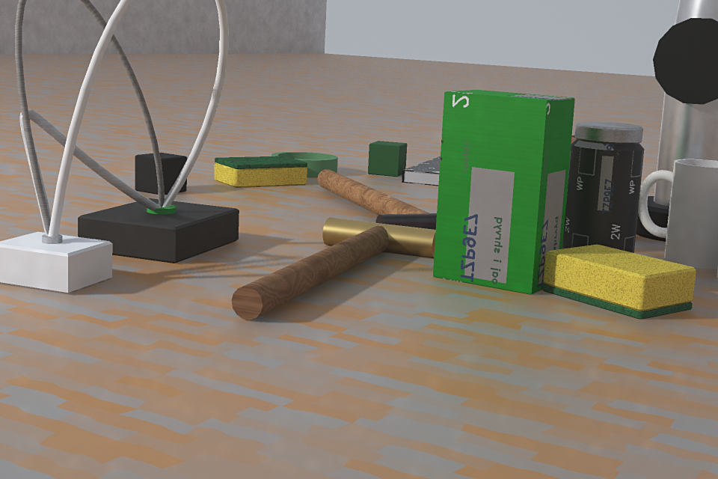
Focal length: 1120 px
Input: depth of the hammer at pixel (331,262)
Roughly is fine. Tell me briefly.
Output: Maybe 37 inches.
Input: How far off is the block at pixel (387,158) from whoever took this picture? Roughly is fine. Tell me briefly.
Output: Looks like 63 inches.
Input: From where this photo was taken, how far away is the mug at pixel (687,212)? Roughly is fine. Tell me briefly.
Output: It's 42 inches away.
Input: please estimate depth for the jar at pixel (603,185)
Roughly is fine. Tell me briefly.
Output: Looks like 39 inches.
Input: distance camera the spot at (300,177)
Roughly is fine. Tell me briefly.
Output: About 58 inches from the camera.
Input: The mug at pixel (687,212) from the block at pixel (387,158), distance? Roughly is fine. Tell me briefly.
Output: Close to 23 inches.
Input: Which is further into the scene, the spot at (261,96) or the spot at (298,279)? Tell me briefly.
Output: My answer is the spot at (261,96).
